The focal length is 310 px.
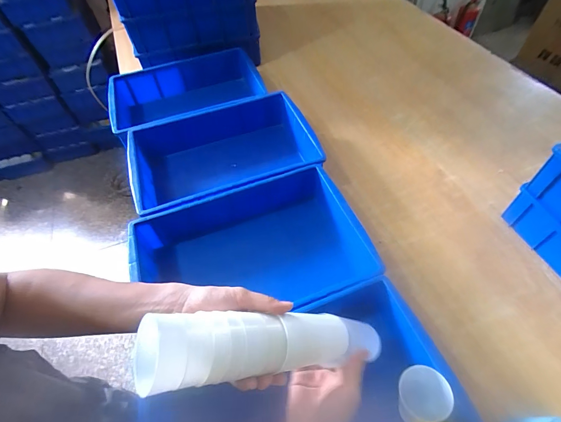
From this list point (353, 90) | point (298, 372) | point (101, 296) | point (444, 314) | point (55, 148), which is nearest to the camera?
point (101, 296)

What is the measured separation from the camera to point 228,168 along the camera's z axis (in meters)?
0.805

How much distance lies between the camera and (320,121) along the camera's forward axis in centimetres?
87.8

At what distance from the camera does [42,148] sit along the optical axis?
5.569ft

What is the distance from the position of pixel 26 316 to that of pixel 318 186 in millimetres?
538

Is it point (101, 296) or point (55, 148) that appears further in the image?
point (55, 148)

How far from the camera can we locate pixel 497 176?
2.378 feet

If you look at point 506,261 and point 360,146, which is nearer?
point 506,261

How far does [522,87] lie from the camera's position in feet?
2.891

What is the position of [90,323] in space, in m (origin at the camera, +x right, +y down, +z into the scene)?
(-0.205, 0.122, 0.339)

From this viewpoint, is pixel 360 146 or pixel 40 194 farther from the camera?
pixel 40 194

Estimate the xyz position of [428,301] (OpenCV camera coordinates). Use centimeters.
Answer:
(27.5, 16.7, 57.9)

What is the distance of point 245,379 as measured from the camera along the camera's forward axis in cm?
30.8

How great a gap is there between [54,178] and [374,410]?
1967mm

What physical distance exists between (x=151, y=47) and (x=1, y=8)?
84.7cm

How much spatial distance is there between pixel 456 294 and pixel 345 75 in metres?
0.670

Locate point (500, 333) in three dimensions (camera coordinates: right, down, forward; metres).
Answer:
(0.374, 0.209, 0.532)

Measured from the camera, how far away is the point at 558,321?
53.4cm

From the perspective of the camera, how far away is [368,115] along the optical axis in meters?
0.850

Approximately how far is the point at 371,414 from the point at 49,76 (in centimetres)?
182.0

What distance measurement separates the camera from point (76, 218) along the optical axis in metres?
1.589

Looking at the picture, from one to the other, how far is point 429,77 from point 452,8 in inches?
54.71

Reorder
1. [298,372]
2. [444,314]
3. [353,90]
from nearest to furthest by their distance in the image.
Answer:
[298,372]
[444,314]
[353,90]
